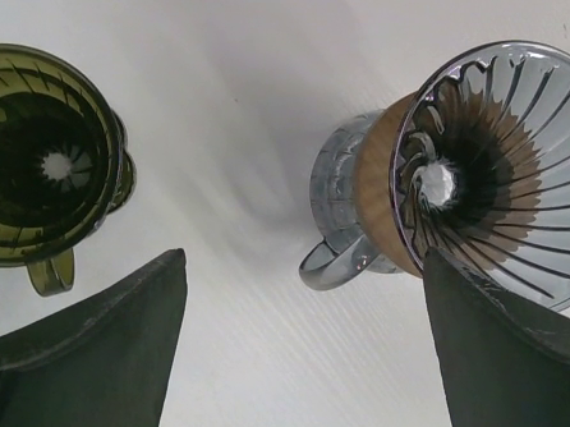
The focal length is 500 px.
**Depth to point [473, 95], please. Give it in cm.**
20.9

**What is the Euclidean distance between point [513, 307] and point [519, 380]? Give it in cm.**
1.9

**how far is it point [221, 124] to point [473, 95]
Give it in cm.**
17.5

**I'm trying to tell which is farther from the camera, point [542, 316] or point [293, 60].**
point [293, 60]

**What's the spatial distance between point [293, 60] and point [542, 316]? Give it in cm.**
27.9

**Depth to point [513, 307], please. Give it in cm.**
9.6

